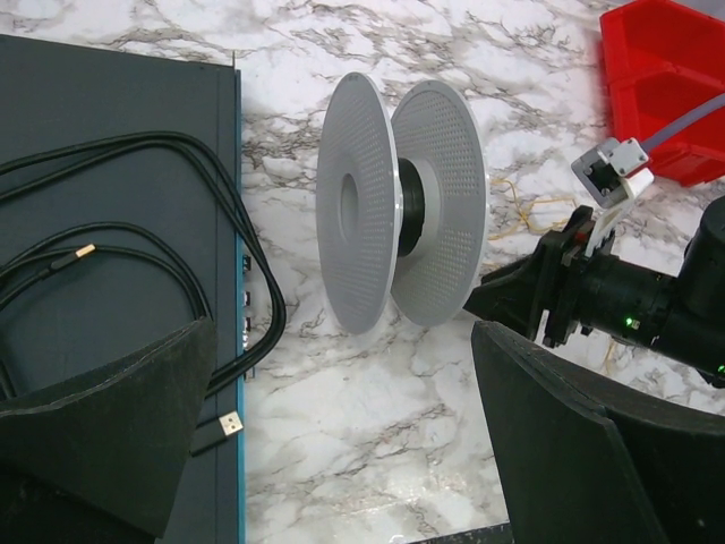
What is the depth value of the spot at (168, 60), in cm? Around 39.9 cm.
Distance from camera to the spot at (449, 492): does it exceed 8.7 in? Yes.
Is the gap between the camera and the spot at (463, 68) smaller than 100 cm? Yes.
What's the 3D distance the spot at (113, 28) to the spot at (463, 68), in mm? Around 402 mm.
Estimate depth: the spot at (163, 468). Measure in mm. Around 108 mm.
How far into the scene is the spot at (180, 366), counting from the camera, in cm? Around 11.8 cm.
